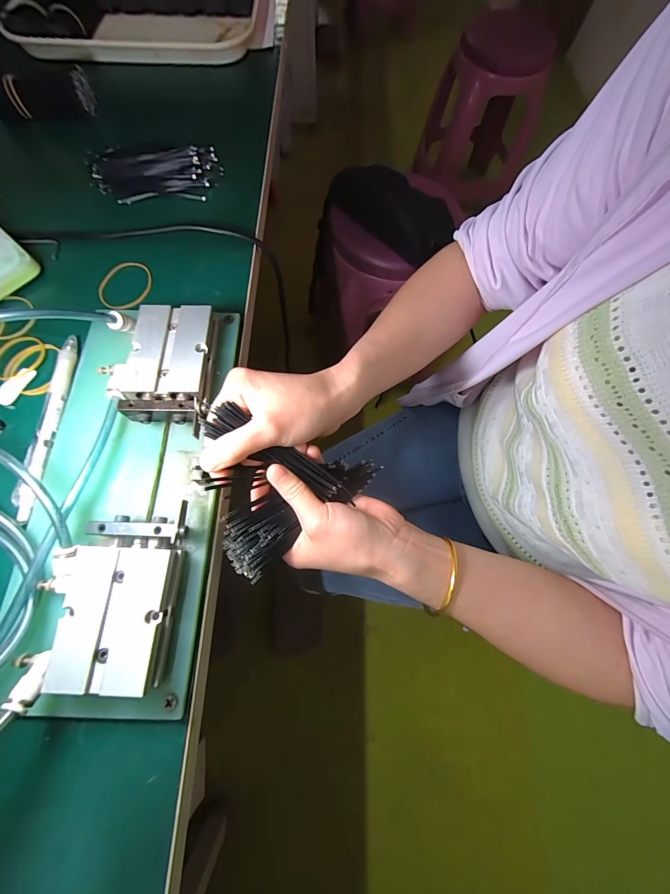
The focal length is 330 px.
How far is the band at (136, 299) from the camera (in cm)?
28.9
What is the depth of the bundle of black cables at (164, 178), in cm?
32.5
